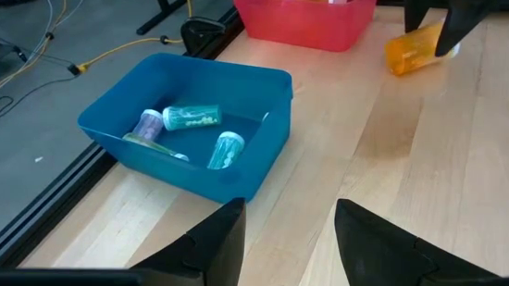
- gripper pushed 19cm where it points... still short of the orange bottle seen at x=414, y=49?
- yes
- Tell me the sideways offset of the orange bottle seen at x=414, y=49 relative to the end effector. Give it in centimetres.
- 15.8cm to the right
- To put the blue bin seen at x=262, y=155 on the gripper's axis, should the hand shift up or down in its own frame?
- down
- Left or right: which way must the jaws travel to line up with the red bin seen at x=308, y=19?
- right
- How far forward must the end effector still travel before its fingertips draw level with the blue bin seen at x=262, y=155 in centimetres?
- 15.4cm
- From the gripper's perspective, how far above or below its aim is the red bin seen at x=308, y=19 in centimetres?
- 9.8cm up
